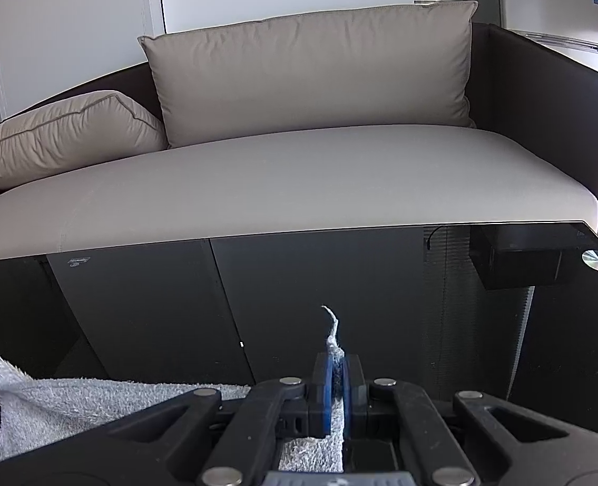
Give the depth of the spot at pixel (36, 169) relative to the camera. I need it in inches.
45.2

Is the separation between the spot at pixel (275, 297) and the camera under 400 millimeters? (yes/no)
Yes.

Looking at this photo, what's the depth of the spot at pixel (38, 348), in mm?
315

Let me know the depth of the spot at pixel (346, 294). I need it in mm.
321

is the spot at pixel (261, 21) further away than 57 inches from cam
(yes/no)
No.

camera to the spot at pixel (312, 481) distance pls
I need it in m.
0.055

